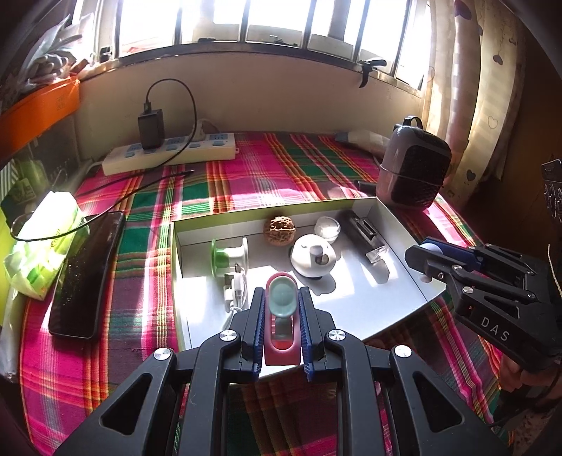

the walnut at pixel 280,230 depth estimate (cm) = 21
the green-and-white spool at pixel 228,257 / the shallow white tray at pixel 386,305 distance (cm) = 16
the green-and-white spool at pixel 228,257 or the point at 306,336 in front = point at 306,336
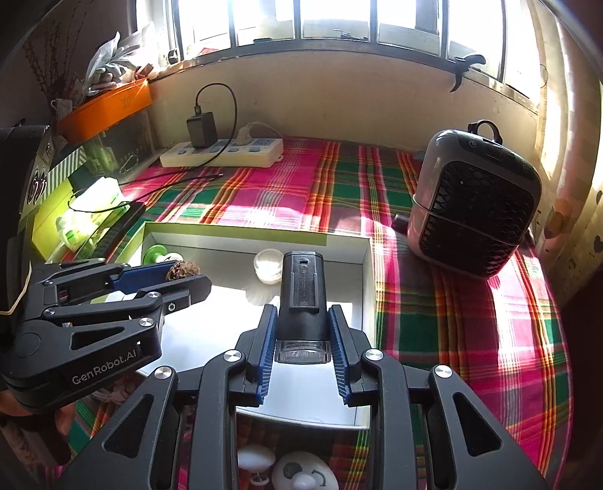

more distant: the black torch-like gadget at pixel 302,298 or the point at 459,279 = point at 459,279
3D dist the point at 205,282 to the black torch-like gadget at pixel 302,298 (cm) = 7
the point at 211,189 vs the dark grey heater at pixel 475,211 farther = point at 211,189
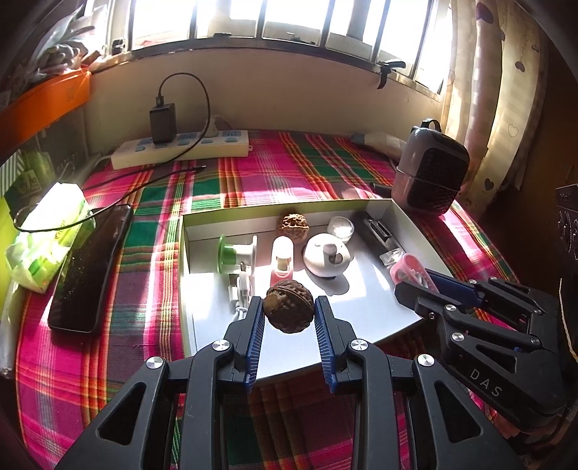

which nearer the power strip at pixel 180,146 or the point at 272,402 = point at 272,402
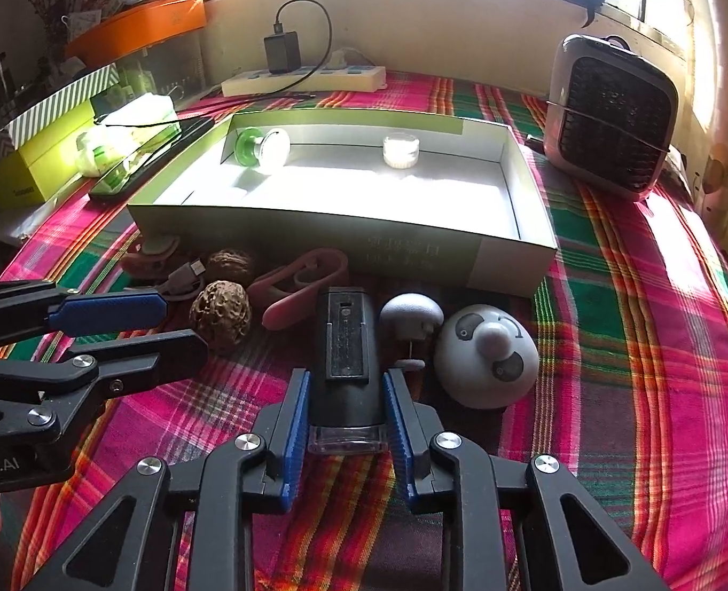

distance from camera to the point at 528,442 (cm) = 11
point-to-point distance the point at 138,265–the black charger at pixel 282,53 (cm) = 40
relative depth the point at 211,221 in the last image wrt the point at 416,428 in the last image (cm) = 7
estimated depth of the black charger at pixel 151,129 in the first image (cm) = 28
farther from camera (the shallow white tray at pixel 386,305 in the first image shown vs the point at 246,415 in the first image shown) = shallow white tray at pixel 386,305 in the first image shown
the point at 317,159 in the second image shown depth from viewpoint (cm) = 37
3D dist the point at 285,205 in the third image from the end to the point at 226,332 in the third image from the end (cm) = 17
